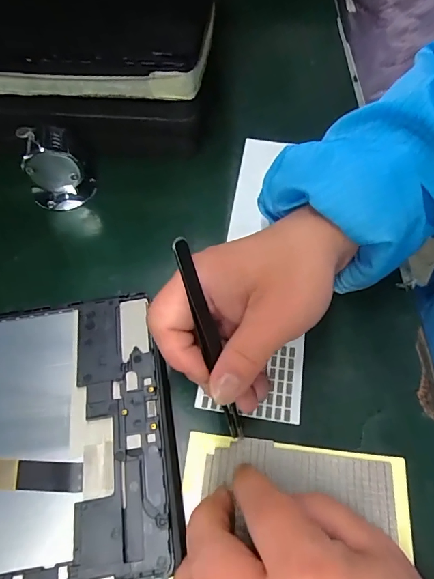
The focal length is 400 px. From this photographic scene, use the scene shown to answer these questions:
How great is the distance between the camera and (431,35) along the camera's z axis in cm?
63.4

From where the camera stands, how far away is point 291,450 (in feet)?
0.749

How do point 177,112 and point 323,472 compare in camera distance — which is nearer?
point 323,472

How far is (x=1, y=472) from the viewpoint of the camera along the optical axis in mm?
204

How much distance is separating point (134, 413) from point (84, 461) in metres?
0.033

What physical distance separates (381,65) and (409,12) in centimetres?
8.0

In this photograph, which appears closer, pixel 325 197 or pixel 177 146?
pixel 325 197

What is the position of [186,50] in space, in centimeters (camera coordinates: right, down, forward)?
(-2.3, -17.9, 30.0)

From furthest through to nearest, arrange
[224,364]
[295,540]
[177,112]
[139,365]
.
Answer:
[177,112], [139,365], [224,364], [295,540]

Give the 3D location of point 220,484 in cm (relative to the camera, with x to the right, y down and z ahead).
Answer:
(0.2, 10.5, 21.6)

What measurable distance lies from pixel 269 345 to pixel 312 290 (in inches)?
1.47

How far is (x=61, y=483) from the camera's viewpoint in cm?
20.1

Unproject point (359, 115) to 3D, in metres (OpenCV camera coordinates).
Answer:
(0.094, -0.115, 0.263)

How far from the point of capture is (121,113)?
0.328m

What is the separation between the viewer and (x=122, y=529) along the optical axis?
18.8cm

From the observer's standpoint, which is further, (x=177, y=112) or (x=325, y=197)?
(x=177, y=112)

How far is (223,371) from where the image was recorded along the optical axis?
20.3 cm

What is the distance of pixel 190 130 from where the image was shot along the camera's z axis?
0.338 meters

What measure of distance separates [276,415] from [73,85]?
0.937 feet

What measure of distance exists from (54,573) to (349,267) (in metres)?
0.222

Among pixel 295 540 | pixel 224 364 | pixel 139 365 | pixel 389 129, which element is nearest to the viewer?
pixel 295 540

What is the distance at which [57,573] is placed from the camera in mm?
182

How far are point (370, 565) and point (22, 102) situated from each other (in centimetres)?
38.5
